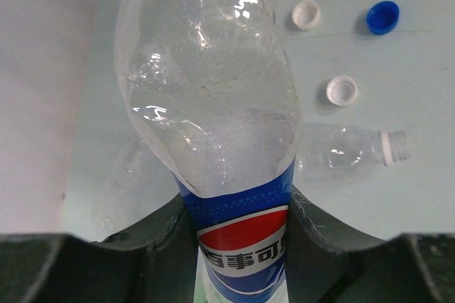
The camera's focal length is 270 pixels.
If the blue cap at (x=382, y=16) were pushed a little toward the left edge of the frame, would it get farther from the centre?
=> No
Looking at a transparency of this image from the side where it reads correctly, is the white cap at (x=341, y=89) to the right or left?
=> Right
